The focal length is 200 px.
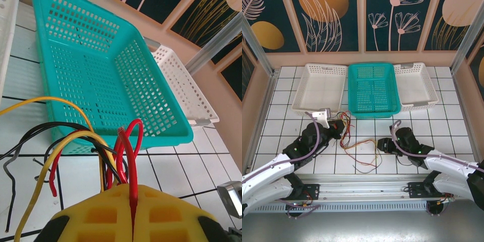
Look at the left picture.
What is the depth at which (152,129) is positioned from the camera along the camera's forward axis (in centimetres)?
42.2

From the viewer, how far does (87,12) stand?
444 millimetres

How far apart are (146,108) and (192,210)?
1.256 ft

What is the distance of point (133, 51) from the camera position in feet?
1.620

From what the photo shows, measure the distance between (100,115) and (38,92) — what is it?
12.2 cm

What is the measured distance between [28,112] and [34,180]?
0.113m

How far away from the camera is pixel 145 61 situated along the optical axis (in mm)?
464

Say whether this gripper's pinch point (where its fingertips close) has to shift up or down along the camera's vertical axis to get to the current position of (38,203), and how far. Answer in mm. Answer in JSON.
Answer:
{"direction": "down", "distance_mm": 72}

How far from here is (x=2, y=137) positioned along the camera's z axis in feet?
0.914

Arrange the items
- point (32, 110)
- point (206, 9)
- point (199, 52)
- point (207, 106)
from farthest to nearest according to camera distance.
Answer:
point (199, 52) → point (206, 9) → point (207, 106) → point (32, 110)

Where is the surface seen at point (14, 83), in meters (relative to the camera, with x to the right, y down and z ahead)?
(-0.180, -0.064, 0.340)

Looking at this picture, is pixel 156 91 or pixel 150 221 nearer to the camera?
pixel 150 221

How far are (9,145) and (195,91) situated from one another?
51.8 centimetres

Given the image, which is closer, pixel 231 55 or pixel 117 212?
pixel 117 212

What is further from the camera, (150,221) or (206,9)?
(206,9)

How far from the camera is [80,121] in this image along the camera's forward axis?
369 mm

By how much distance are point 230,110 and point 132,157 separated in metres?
0.769

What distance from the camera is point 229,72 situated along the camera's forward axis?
75.3 centimetres

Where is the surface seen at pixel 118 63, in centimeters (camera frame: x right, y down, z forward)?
(-0.7, -14.9, 52.1)

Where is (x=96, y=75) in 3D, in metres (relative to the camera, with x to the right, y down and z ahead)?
(-0.058, -0.107, 0.476)

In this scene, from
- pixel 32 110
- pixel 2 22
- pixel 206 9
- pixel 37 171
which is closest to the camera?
pixel 37 171

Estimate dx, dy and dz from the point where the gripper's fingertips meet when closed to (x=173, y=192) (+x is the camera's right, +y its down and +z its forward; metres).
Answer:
(0.102, 0.113, 0.310)

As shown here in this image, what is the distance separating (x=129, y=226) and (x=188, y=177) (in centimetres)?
44.3

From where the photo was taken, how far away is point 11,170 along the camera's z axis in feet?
0.858

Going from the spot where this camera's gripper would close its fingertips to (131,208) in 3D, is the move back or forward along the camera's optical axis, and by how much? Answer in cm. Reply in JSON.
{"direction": "back", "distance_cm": 2.1}

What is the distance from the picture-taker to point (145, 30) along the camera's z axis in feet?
2.156

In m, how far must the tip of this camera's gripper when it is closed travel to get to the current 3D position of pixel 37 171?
0.224
